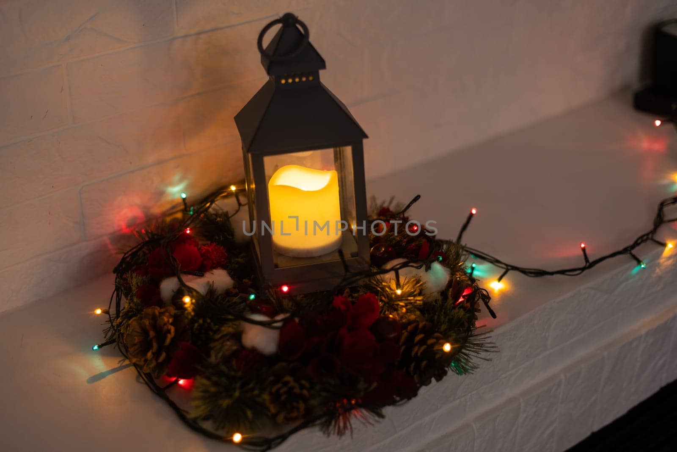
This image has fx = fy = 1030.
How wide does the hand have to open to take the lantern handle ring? Approximately 4.2 centimeters.
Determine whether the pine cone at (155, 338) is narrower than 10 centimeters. Yep.
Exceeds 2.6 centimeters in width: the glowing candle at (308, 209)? Yep.
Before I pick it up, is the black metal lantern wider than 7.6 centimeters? Yep.
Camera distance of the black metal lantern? Approximately 86.7 centimeters.
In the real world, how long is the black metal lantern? Approximately 23.2 centimeters.
